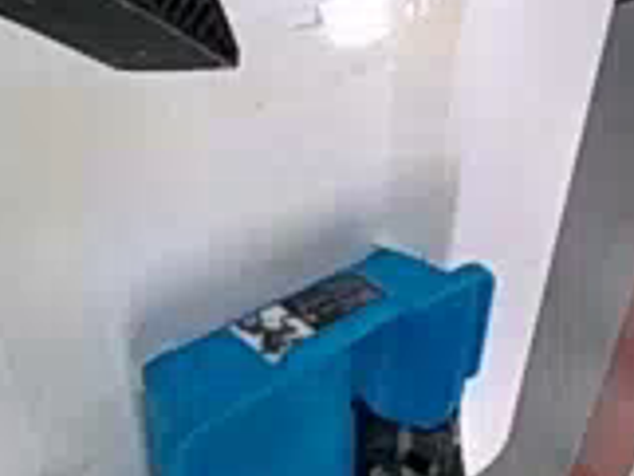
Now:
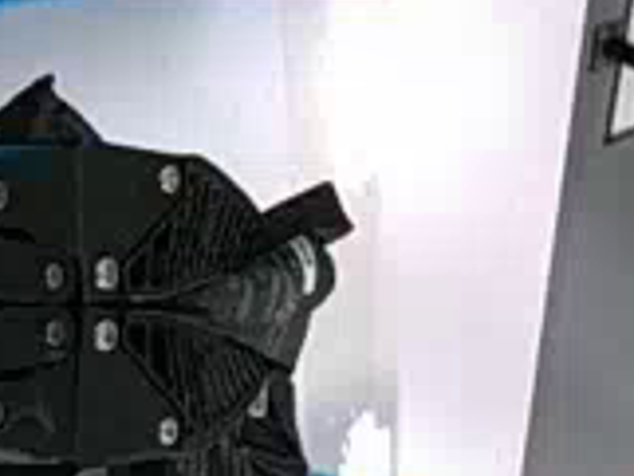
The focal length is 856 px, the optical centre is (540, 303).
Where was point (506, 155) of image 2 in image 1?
out of view
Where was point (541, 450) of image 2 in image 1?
hidden
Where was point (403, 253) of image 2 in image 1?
[481, 43]
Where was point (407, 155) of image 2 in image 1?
out of view
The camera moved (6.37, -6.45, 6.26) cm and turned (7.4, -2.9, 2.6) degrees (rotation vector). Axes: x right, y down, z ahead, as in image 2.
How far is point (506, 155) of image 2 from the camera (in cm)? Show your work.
Match in image 1: out of view, so can't triangulate
Depth ≈ 52.4 cm
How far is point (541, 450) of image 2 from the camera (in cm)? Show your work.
Match in image 1: hidden, so can't triangulate
Depth ≈ 257.1 cm
